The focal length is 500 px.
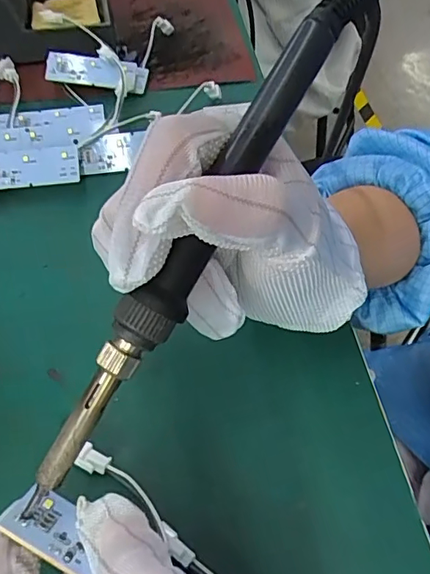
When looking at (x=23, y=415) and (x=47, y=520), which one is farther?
(x=23, y=415)

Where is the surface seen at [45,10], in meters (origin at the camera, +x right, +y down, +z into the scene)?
(-0.135, -0.220, 0.403)

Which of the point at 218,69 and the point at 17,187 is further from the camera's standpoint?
the point at 218,69

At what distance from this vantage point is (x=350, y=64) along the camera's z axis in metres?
0.991

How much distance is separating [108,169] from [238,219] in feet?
0.696

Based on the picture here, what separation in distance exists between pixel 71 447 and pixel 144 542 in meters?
0.038

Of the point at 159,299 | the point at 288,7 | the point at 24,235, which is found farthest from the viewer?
the point at 288,7

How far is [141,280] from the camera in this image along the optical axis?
5.81 inches

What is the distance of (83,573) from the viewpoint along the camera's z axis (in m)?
0.159

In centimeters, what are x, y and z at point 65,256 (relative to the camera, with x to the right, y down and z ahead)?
(-8.8, -1.8, 29.6)

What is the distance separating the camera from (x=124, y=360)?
6.28 inches

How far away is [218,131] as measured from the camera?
6.29 inches

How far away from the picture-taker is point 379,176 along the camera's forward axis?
0.288 meters

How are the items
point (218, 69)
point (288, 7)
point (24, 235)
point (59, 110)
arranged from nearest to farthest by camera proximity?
point (24, 235) → point (59, 110) → point (218, 69) → point (288, 7)

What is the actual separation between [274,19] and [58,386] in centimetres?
79.0

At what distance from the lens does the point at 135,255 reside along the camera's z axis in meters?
0.148

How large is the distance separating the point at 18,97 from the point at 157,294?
27.6 cm

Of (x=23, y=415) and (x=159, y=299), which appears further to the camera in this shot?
(x=23, y=415)

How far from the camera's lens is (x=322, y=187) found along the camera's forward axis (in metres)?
0.312

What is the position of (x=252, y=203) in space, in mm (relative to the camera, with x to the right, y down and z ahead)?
(11, -24, 146)

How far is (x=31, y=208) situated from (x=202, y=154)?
7.55 inches

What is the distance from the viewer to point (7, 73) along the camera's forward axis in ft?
1.262

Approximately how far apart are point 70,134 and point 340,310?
224 mm
